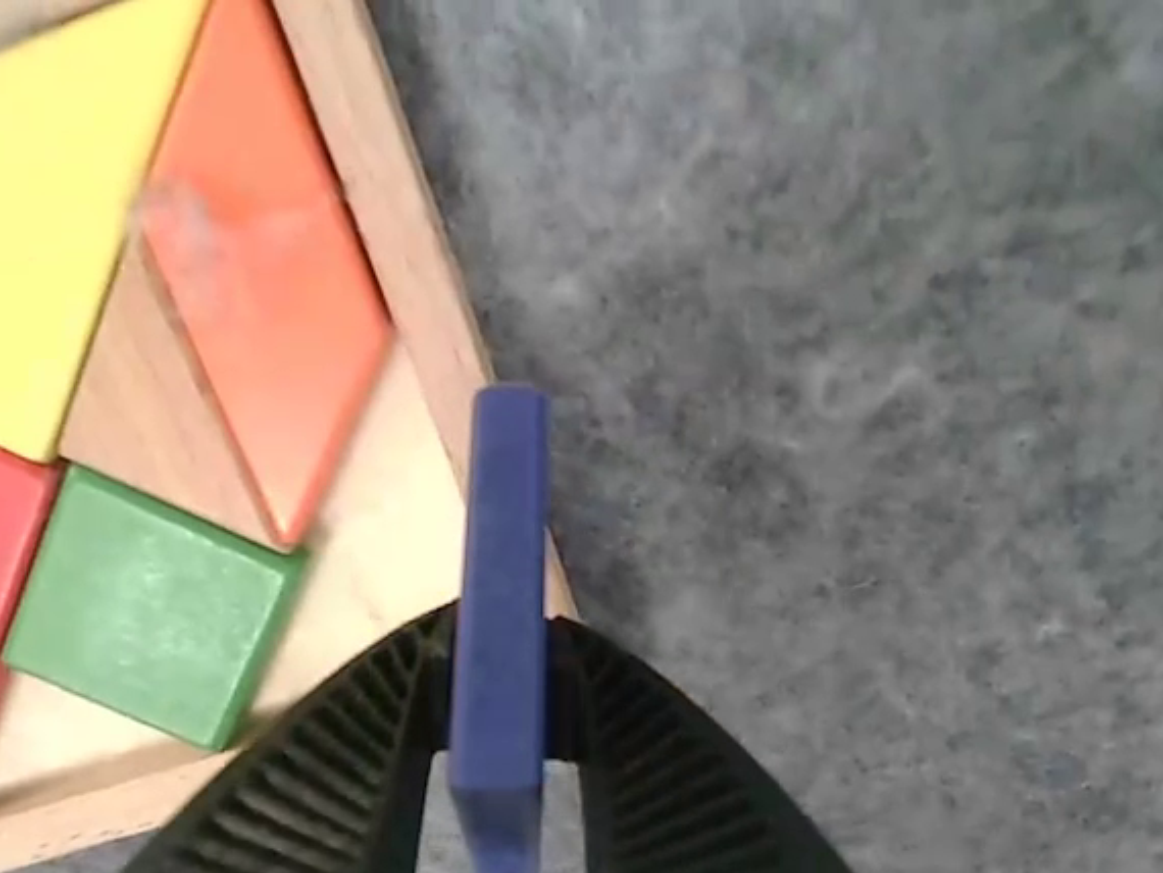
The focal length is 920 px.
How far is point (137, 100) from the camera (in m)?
0.123
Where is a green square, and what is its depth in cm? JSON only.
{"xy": [156, 606], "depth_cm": 14.2}
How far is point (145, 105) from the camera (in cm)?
12.3
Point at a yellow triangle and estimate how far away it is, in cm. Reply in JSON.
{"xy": [19, 202], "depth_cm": 12.7}
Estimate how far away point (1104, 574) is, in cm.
14.1
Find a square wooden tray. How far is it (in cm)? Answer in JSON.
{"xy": [419, 266], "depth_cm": 12.7}
